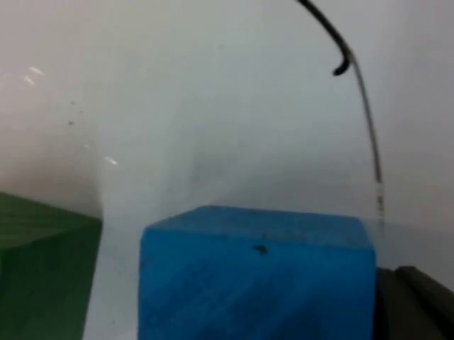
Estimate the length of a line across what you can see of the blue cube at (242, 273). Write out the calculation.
Physical size: about 5.0 cm
Edges: (139, 273), (375, 273)
Size in pixels = 375 - 139 = 236 px
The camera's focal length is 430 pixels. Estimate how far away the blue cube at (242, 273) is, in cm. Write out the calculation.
Depth = focal length * physical size / size in pixels = 430 * 5.0 / 236 = 9.1 cm
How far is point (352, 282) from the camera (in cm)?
9.0
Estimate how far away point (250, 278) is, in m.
0.092
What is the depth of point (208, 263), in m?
0.093
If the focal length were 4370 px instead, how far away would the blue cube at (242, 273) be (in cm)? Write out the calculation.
Depth = focal length * physical size / size in pixels = 4370 * 5.0 / 236 = 92.6 cm
